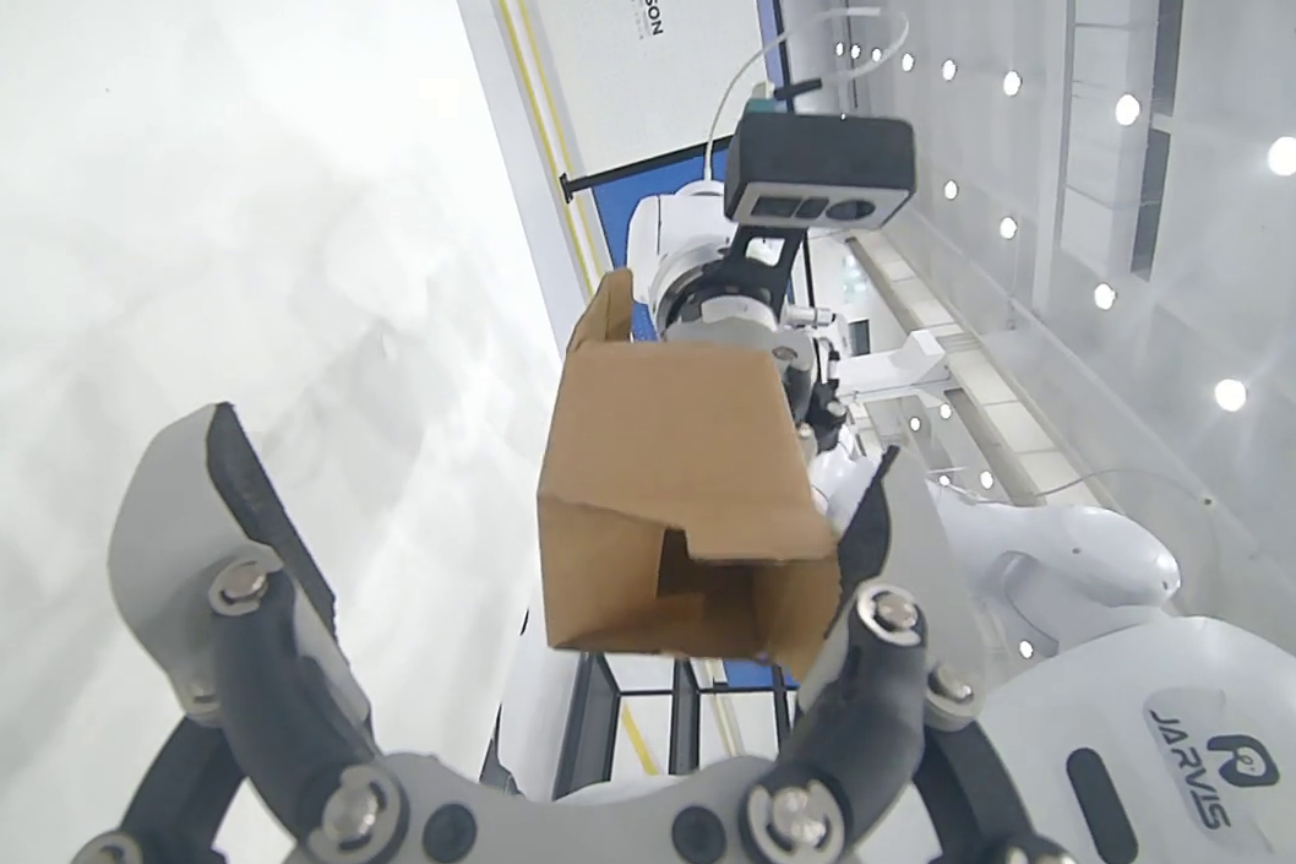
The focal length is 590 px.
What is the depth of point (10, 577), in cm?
16.8
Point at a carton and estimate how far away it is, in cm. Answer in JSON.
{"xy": [678, 500], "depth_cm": 16.3}
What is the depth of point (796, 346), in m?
0.266
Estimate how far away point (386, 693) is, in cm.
33.8
